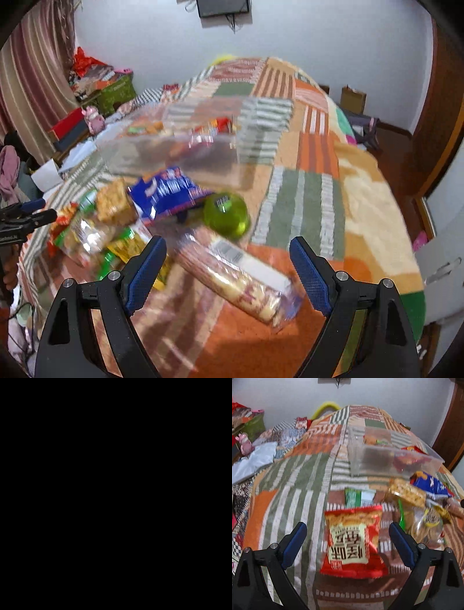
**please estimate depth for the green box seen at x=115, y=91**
123.6 cm

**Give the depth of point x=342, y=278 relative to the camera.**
6.4 cm

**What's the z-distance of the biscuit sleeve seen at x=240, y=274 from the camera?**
12.9 cm

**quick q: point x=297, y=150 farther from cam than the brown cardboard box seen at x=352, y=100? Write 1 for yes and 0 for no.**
0

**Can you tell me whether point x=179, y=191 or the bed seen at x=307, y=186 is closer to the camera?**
Point x=179, y=191

